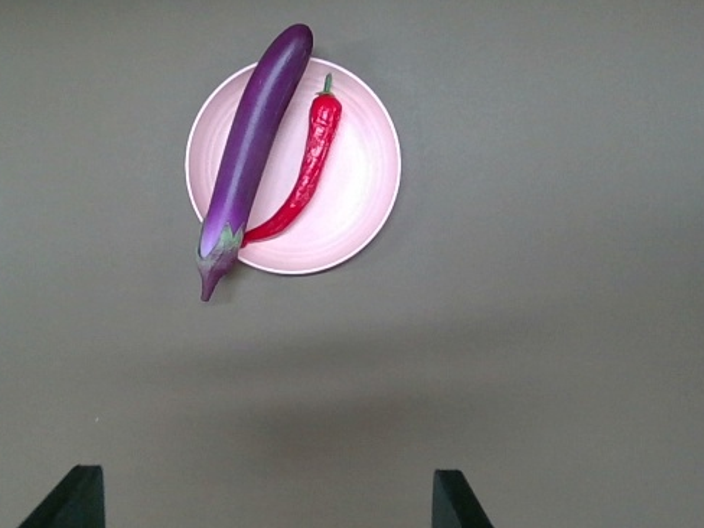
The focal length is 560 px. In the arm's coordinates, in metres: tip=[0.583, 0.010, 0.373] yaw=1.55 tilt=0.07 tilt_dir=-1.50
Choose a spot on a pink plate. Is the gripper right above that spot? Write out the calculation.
Pink plate: pixel (348, 211)
Spot straight below the gripper: (321, 296)
Offset right in the picture ≈ 0.026 m
Offset up in the picture ≈ 0.082 m
Picture right, in the arm's axes = (cos(yaw), sin(yaw)) = (cos(1.55), sin(1.55)) = (0.021, 1.000)
Picture up, in the arm's axes = (-sin(yaw), cos(yaw)) = (-1.000, 0.021)
Move = offset right × picture right + offset up × picture up = 0.026 × (0.021, 1.000) + 0.082 × (-1.000, 0.021) = (-0.081, 0.028) m
New position = tip + move = (0.583, 0.010) + (-0.081, 0.028) = (0.502, 0.038) m
Distance to move = √((-0.081)² + 0.028²) = 0.086 m
Lined up (within 0.02 m)? 0.086 ≥ 0.02, so no
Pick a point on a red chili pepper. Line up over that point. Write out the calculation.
Red chili pepper: pixel (325, 111)
Spot straight below the gripper: (321, 296)
Offset right in the picture ≈ 0.006 m
Offset up in the picture ≈ 0.170 m
Picture right, in the arm's axes = (cos(yaw), sin(yaw)) = (cos(1.55), sin(1.55)) = (0.021, 1.000)
Picture up, in the arm's axes = (-sin(yaw), cos(yaw)) = (-1.000, 0.021)
Move = offset right × picture right + offset up × picture up = 0.006 × (0.021, 1.000) + 0.170 × (-1.000, 0.021) = (-0.170, 0.010) m
New position = tip + move = (0.583, 0.010) + (-0.170, 0.010) = (0.413, 0.020) m
Distance to move = √((-0.170)² + 0.010²) = 0.170 m
Lined up to begin with (within 0.02 m)? 0.170 ≥ 0.02, so no
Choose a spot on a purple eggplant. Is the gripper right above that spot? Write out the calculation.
Purple eggplant: pixel (274, 81)
Spot straight below the gripper: (321, 296)
Offset right in the picture ≈ -0.035 m
Offset up in the picture ≈ 0.192 m
Picture right, in the arm's axes = (cos(yaw), sin(yaw)) = (cos(1.55), sin(1.55)) = (0.021, 1.000)
Picture up, in the arm's axes = (-sin(yaw), cos(yaw)) = (-1.000, 0.021)
Move = offset right × picture right + offset up × picture up = -0.035 × (0.021, 1.000) + 0.192 × (-1.000, 0.021) = (-0.193, -0.031) m
New position = tip + move = (0.583, 0.010) + (-0.193, -0.031) = (0.390, -0.021) m
Distance to move = √((-0.193)² + (-0.031)²) = 0.195 m
Lined up (within 0.02 m)? 0.195 ≥ 0.02, so no
